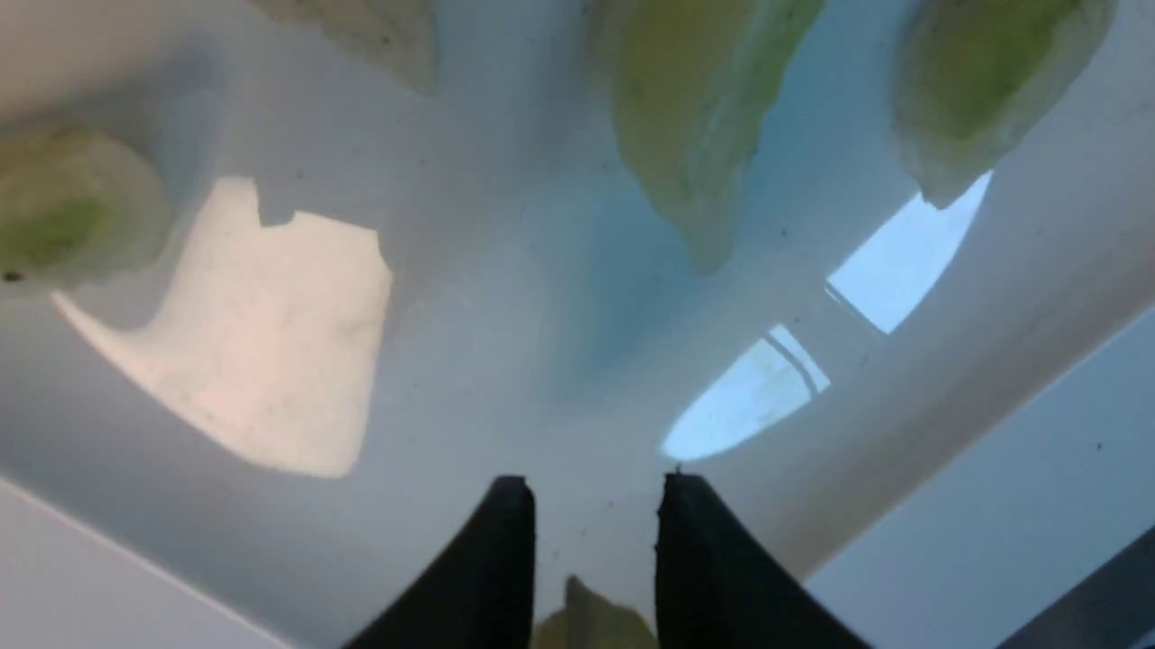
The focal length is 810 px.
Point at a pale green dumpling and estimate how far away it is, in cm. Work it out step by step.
Location: (86, 213)
Endpoints: (86, 129), (86, 281)
Apparent size = 281 - 129 = 152 px
True size ≈ 2.4 cm
Depth = focal length * true size / apparent size = 810 * 2.4 / 152 = 12.8 cm
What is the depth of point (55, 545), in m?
0.163
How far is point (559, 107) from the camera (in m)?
0.140
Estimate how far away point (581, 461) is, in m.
0.172
